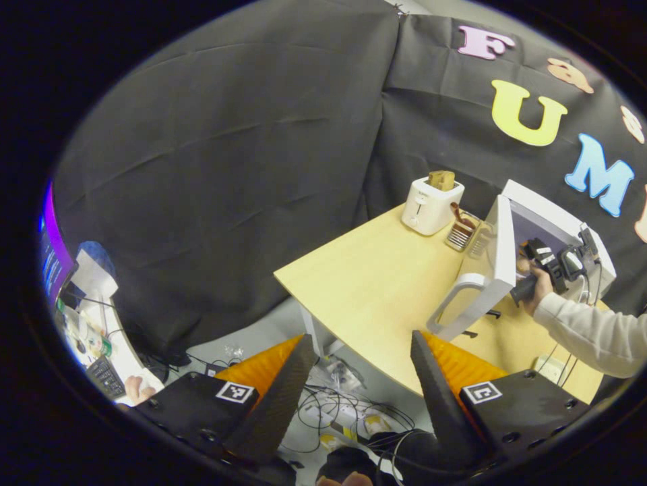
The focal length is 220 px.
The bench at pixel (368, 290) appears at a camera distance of 486 mm.
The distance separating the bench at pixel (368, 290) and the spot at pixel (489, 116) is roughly 946 mm.
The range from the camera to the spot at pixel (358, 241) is 625 mm.
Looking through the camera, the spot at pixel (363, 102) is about 757 mm away.
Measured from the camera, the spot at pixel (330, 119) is 730 mm away.
